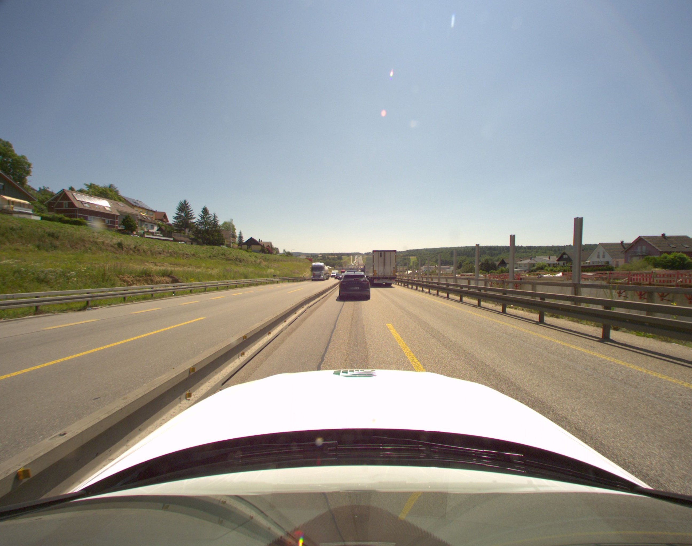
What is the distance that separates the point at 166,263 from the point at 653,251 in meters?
118

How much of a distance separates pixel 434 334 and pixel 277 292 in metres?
18.3

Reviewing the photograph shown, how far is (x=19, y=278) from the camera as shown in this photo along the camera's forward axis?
1396 cm

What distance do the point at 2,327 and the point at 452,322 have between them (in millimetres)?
13991

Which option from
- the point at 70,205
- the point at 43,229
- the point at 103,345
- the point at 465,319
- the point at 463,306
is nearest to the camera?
the point at 103,345

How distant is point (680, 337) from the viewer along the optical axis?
4.27 metres

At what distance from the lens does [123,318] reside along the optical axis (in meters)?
9.52

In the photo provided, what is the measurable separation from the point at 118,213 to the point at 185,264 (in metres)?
38.0

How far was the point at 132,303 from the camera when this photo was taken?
47.2ft

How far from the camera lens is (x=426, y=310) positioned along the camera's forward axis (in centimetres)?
1048

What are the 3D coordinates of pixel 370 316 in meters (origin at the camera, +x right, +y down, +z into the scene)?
(0.69, 1.54, 8.93)

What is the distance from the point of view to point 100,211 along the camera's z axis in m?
63.5

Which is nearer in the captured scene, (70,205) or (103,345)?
(103,345)

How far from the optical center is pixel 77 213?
58.9 meters

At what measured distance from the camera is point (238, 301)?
48.5ft

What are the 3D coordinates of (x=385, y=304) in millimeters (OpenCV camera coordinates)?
(1713, 1578, 12725)

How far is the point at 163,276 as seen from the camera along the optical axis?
25.6 meters

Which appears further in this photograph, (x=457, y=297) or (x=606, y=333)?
(x=457, y=297)

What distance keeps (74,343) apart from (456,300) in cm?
1453

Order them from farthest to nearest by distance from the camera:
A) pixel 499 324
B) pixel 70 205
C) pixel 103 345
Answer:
pixel 70 205 > pixel 499 324 > pixel 103 345

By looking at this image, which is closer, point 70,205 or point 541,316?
point 541,316

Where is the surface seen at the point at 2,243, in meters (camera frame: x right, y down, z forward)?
(-37.94, -3.01, 28.15)

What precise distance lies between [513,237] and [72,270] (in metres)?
28.7
